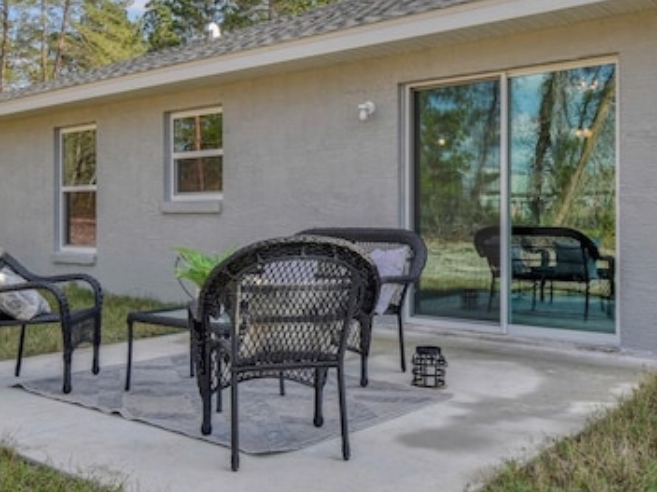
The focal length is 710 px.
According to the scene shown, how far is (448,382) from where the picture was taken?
4476 millimetres

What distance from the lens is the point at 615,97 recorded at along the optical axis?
5.34m

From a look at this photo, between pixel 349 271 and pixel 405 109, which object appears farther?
pixel 405 109

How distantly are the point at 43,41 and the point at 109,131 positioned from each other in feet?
69.0

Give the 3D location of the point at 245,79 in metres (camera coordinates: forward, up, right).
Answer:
(7.61, 1.82, -0.90)

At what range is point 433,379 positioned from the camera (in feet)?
14.2

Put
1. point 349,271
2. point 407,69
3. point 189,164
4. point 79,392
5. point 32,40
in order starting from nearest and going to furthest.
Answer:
point 349,271 → point 79,392 → point 407,69 → point 189,164 → point 32,40

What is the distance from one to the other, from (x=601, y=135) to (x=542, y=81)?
66 centimetres

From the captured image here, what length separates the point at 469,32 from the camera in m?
5.65

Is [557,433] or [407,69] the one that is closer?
[557,433]

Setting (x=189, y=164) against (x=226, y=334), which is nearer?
(x=226, y=334)

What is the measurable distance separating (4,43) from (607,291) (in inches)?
1093

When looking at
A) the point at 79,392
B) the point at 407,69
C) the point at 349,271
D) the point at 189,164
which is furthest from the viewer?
the point at 189,164

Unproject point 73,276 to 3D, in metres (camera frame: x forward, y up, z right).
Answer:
(4.64, -0.20, -1.67)

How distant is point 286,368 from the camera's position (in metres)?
3.10

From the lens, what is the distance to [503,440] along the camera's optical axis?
11.1 feet

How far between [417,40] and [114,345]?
141 inches

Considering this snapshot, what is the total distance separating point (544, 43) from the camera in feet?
18.2

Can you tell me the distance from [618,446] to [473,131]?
136 inches

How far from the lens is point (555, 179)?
570 cm

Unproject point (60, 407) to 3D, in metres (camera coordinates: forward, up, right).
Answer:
(3.97, -0.89, -1.49)

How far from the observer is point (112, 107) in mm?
9176

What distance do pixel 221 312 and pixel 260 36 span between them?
5479 millimetres
